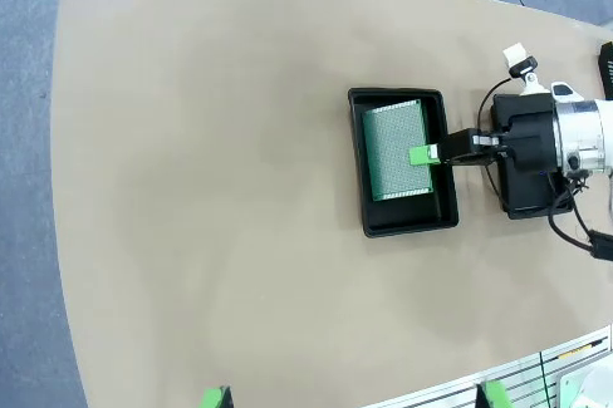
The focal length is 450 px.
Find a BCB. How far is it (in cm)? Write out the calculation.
Pixel: (395, 152)
Opposite edges: (391, 105), (403, 196)
Size in pixels = sqrt((403 - 391)^2 + (196 - 105)^2) = 92 px
Physical size ≈ 11.9 cm
Depth = focal length * physical size / size in pixels = 450 * 11.9 / 92 = 58.2 cm
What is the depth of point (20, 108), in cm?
109.9
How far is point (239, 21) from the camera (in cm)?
51.8
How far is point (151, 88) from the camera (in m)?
0.484
